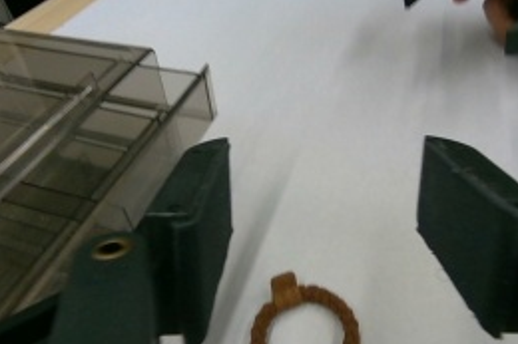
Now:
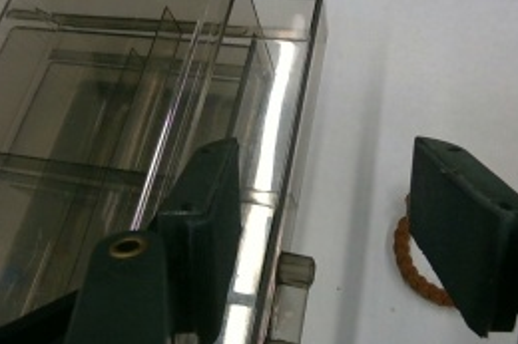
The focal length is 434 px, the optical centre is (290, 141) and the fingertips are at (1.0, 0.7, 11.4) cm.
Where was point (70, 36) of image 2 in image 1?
[10, 93]
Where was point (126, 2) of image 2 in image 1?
[61, 67]
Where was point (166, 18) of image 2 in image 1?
[83, 83]
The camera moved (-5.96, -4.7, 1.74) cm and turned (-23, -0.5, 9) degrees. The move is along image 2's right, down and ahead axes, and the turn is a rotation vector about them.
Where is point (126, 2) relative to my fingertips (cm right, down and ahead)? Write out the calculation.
Match in image 1: (61, 67)
Lens distortion: small
Corrected for the turn = (61, 67) rotated by (23, 0.5, -9) degrees = (7, -90)
Disparity in x = 7 - 126 = -119 px
Pixels from centre = 7 - 290 = -283 px
Depth = (focal length · move right - pixels from centre · move ahead) / disparity = (434 · (-5.96) - (-283) · 1.74) / (-119) = (-2586.64 - (-492.42)) / (-119) = -2094.22 / (-119) = 17.6 cm
Right of the camera = (x - centre x) · depth / focal length = (126 - 290) · 17.6 / 434 = -6.7 cm
Down from the camera = (y - centre y) · depth / focal length = (2 - 141) · 17.6 / 434 = -5.6 cm
Offset = (right, down, depth) - fingertips = (-6.7, -5.6, 17.6) - (1.0, 0.7, 11.4) = (-7.7, -6.3, 6.2) cm
Between the fingers? no
